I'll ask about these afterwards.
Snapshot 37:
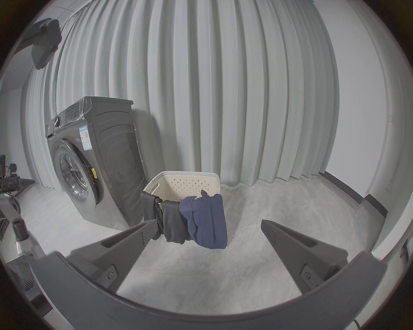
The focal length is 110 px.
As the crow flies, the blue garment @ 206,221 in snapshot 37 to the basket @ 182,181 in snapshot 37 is three hundred forty-two millimetres.
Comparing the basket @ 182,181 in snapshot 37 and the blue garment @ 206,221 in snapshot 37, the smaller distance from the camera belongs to the blue garment.
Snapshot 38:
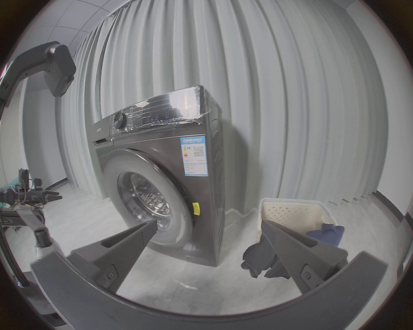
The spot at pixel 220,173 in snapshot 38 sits four hundred eighty-three millimetres from the camera.
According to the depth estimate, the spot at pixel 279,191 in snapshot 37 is nine hundred ninety-one millimetres from the camera.
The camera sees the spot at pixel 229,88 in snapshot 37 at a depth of seven hundred sixty-nine millimetres.
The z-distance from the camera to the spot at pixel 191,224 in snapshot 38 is three hundred twenty-five millimetres.
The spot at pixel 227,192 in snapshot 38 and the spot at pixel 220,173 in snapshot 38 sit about four hundred seventy-nine millimetres from each other.
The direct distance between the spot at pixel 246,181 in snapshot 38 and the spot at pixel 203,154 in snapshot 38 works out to six hundred twenty-four millimetres.
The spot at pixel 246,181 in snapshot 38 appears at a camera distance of eight hundred nine millimetres.
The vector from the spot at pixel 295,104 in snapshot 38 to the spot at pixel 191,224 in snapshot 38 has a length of nine hundred thirty-eight millimetres.
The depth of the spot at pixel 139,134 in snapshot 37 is eight hundred twenty millimetres.
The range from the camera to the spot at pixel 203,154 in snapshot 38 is two hundred eighty-five millimetres.
